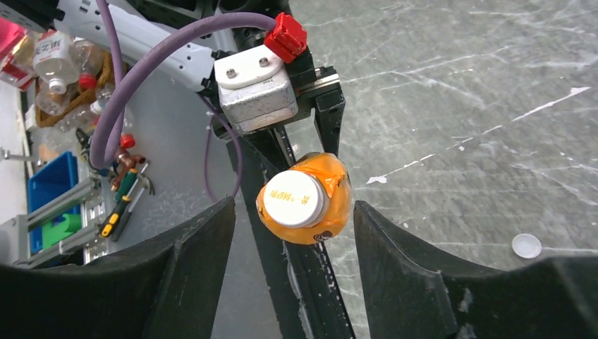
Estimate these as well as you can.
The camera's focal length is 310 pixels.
> If the arm picks up objects in order from the left of the image to the right, which does it grab first, the loose cap at (527,245) or the white cap at (293,198)?
The white cap.
> If the two objects were slid sideways until they lined up along the camera's line of sight, which would be blocked from view, the loose cap at (527,245) or the white cap at (293,198)?
The loose cap.
> From the camera's perspective, is 'to the right of the loose cap at (527,245)' a wrong description of where the white cap at (293,198) is?
Yes.
